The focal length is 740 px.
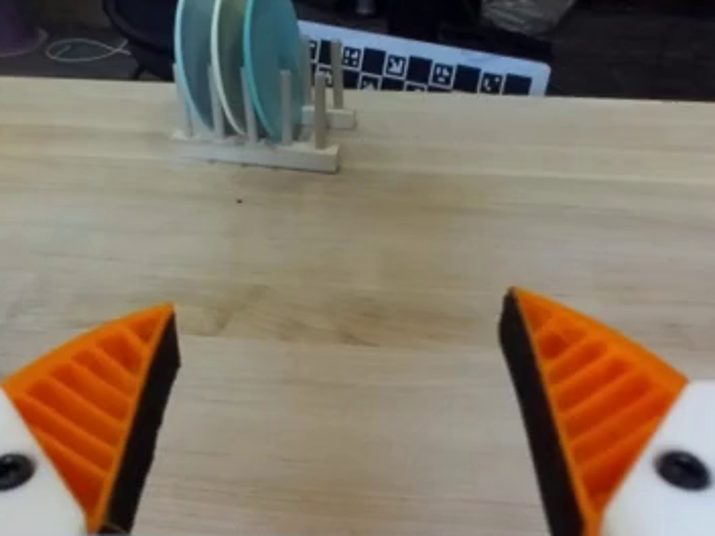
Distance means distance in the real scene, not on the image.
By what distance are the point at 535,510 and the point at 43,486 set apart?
0.263m

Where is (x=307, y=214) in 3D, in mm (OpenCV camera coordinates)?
(-34, -36, 501)

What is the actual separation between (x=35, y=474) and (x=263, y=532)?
0.217 metres

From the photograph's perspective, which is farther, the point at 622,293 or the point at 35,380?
the point at 622,293

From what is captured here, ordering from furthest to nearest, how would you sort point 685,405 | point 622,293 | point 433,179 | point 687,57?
point 687,57
point 433,179
point 622,293
point 685,405

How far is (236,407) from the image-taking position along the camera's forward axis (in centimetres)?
36.9

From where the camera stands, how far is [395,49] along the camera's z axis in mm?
1531

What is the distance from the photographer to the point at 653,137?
1.960 feet

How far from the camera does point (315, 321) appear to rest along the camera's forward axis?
0.419 m

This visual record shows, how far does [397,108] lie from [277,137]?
13.5 cm

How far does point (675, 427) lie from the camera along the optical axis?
0.130 metres

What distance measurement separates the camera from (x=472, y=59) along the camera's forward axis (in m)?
1.460

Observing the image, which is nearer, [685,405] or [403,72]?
[685,405]

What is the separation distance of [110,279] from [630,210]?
0.346m

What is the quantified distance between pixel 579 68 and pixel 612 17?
0.544m

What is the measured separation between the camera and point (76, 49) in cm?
301.8

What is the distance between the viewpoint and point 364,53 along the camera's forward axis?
156.8 centimetres

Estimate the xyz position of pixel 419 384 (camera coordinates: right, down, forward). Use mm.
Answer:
(32, 60, 385)

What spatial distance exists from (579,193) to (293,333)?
0.797ft

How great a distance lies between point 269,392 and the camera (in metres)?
0.377

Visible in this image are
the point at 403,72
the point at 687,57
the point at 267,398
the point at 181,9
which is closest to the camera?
the point at 267,398

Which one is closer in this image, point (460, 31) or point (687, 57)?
point (460, 31)

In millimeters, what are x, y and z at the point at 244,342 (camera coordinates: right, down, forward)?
(-62, 41, 405)
